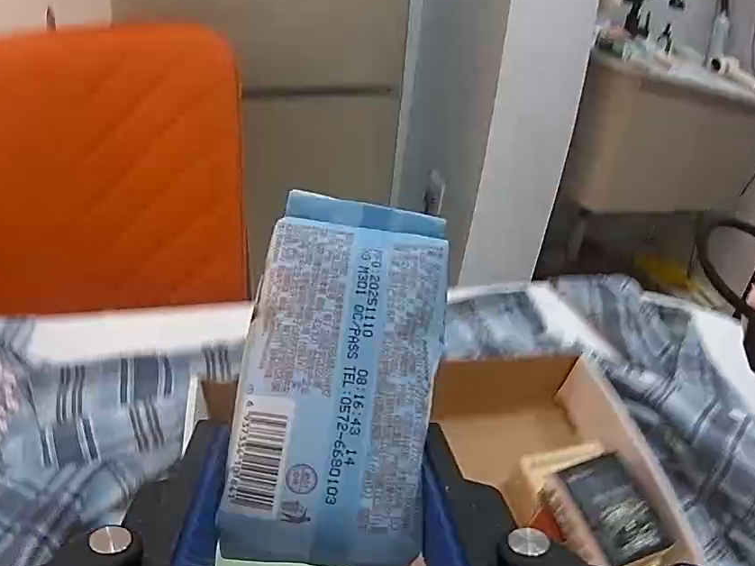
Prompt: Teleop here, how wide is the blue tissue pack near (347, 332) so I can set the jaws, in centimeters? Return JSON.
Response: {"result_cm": 3.6}

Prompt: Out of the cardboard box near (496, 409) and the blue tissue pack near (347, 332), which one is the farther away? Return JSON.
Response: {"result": "cardboard box"}

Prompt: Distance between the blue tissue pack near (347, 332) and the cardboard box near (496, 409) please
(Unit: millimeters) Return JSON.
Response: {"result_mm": 263}

